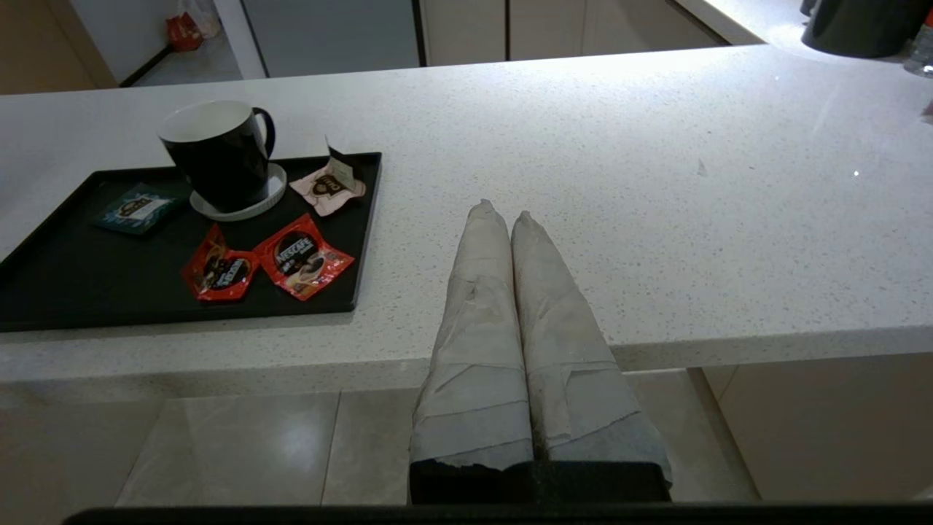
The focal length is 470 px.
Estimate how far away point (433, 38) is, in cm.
171.6
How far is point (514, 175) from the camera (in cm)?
50.7
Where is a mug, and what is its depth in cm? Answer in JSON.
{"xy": [208, 133], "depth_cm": 43.3}
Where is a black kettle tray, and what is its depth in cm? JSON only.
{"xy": [89, 275], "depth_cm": 41.9}
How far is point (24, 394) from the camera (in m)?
0.360
